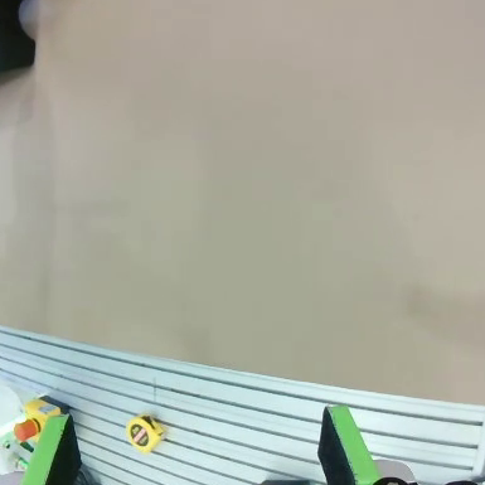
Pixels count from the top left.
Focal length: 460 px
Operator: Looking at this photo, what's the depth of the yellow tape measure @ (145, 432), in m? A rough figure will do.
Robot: 0.70m
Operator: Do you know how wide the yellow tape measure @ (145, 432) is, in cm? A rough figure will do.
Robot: 6cm
